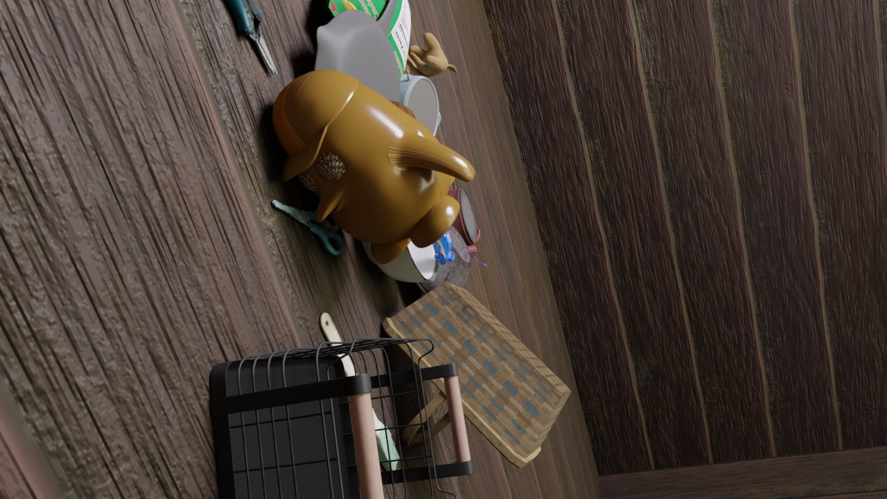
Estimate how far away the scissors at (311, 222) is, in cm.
66.9
